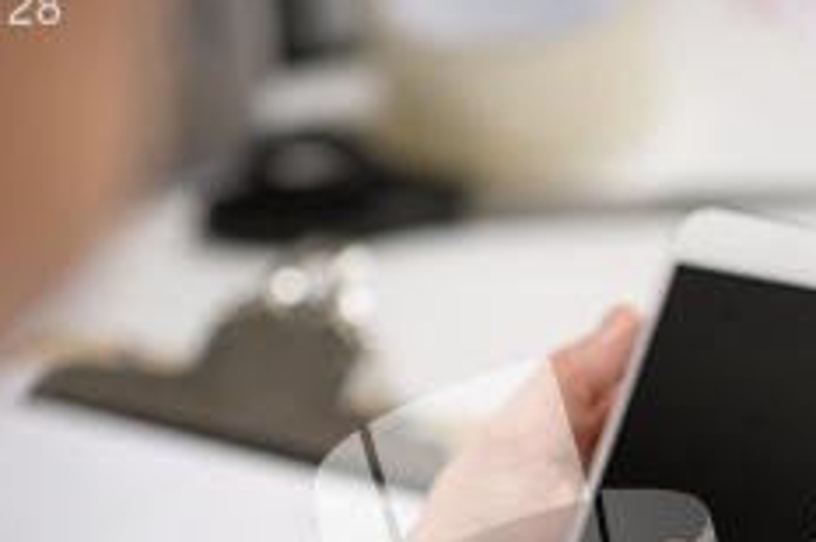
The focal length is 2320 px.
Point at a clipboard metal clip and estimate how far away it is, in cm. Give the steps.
Location: (271, 368)
Endpoints: (33, 393), (372, 361)
Size in the image = √((372 - 33)² + (393 - 361)²) = 341 px
Real size ≈ 11.7 cm
Depth = focal length × real size / size in the image = 2320 × 11.7 / 341 = 79.6 cm
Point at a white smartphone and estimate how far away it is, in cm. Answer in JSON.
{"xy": [723, 456], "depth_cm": 64.1}
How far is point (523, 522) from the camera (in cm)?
65.6
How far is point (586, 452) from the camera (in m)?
0.68
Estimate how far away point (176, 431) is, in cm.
78.5
